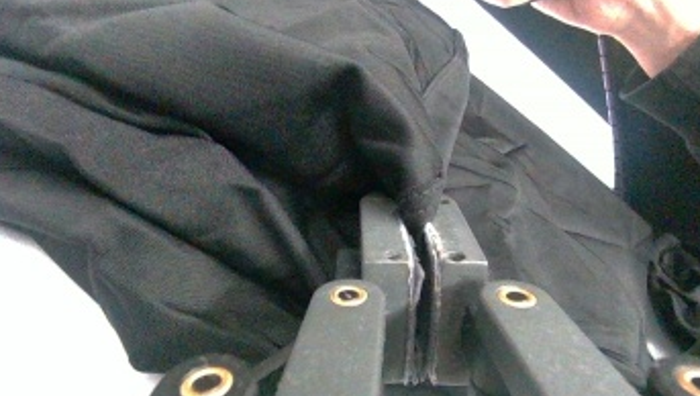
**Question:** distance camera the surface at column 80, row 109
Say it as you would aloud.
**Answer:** nine centimetres

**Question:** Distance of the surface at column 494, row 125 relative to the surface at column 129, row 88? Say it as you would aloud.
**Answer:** twenty centimetres

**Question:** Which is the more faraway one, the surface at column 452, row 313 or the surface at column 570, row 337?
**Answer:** the surface at column 452, row 313

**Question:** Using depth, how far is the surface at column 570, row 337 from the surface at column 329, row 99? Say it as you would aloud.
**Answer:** seven centimetres

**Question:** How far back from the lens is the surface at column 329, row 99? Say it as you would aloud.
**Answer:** ten centimetres

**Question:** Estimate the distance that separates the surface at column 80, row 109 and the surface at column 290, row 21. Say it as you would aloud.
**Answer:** ten centimetres

